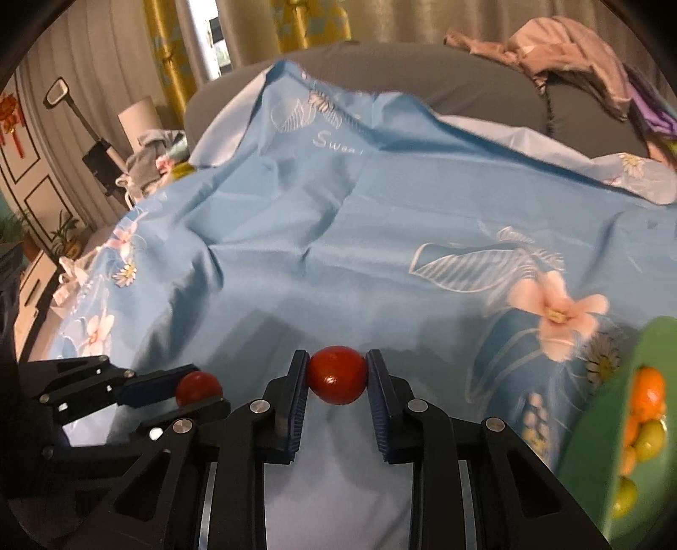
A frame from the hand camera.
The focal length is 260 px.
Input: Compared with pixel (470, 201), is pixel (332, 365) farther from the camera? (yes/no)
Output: no
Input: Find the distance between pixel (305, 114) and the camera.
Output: 37.7 cm
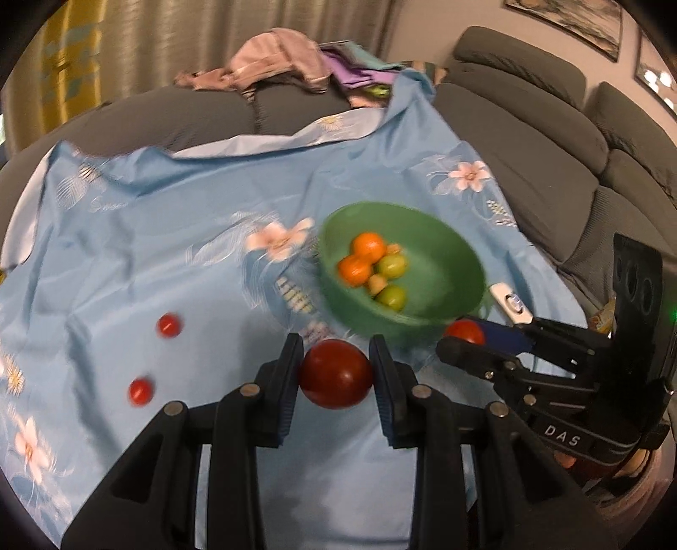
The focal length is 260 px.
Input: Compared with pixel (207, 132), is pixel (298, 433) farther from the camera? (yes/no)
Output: no
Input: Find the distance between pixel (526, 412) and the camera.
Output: 8.4 cm
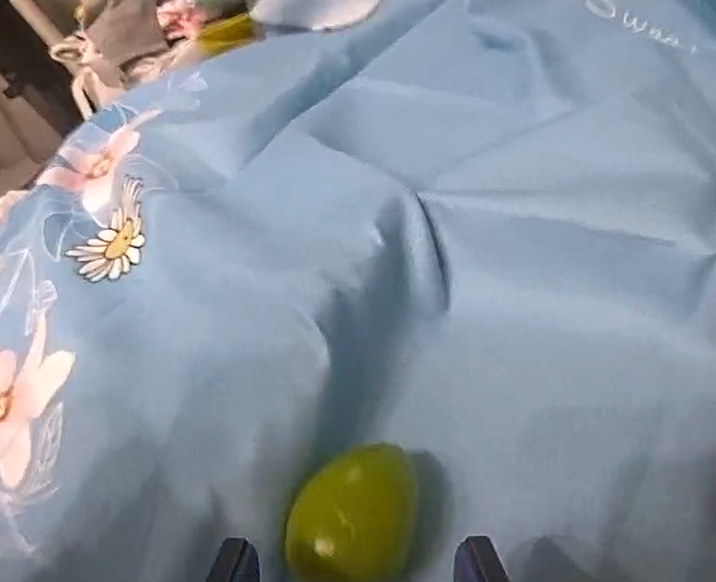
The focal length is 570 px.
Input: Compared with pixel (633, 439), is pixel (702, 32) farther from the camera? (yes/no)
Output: yes
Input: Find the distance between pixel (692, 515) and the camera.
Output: 13.1 cm
